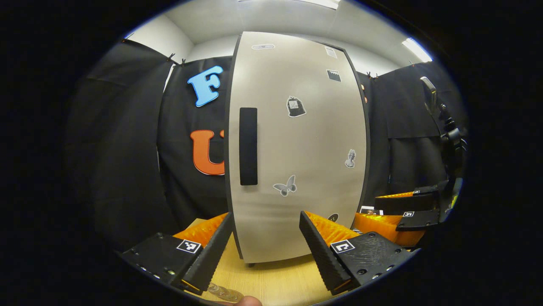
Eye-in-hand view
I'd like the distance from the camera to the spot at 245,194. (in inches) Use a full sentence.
The spot at 245,194 sits 10.3 inches from the camera.
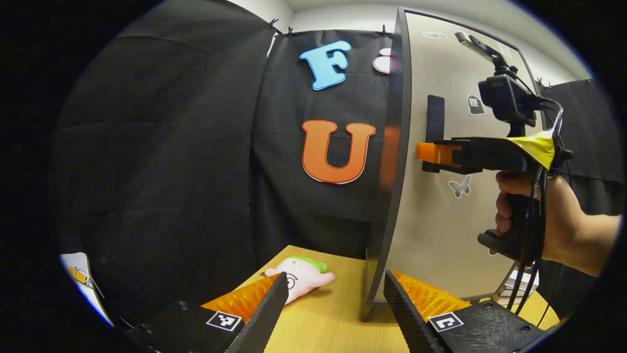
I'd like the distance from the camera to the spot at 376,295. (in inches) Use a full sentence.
The spot at 376,295 sits 12.8 inches from the camera.
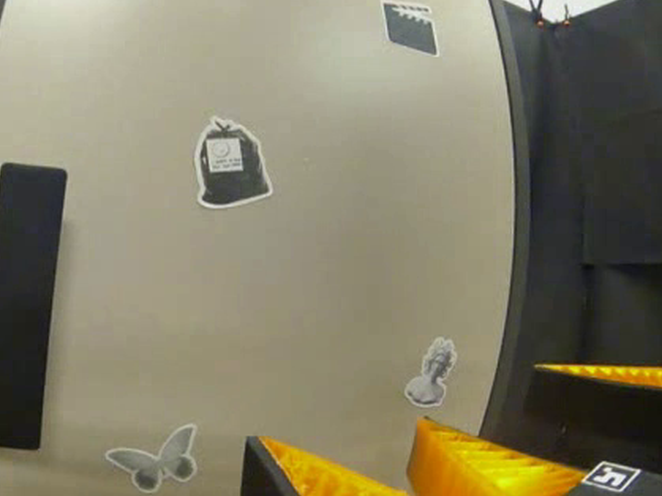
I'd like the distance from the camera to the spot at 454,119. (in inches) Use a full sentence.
The spot at 454,119 sits 12.8 inches from the camera.
